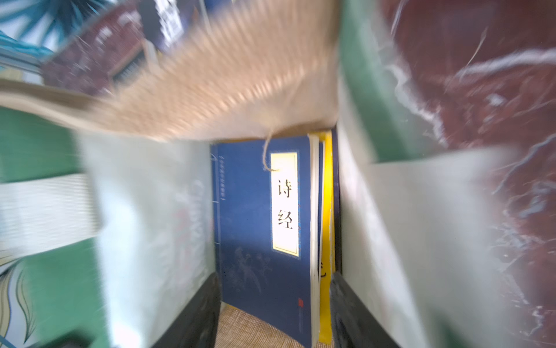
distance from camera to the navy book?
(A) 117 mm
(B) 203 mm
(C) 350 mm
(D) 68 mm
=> B
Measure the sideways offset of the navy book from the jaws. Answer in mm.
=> 7 mm to the left
